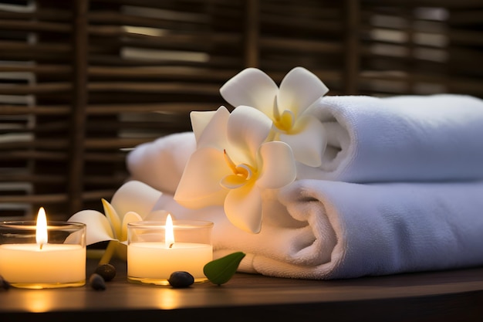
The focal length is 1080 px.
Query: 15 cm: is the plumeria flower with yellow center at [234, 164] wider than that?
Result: no
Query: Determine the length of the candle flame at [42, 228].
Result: I make the candle flame at [42, 228] about 2.8 cm.
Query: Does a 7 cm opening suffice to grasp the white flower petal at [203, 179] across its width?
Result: yes
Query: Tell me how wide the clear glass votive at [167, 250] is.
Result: I'd put it at 5.8 cm.
